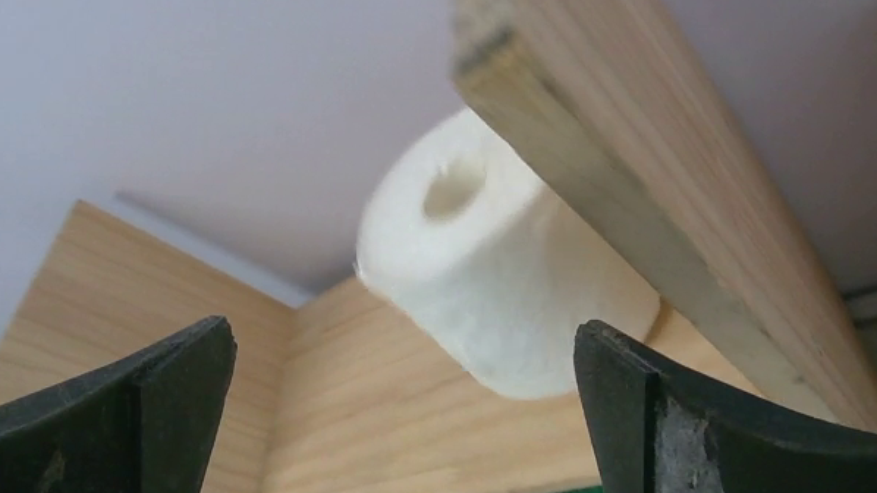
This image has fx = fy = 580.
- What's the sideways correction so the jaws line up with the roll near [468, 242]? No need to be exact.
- Right: 0.02 m
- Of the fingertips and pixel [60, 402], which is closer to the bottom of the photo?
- Pixel [60, 402]
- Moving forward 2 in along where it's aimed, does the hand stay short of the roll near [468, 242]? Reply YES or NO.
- YES
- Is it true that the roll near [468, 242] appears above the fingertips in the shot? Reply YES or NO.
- YES
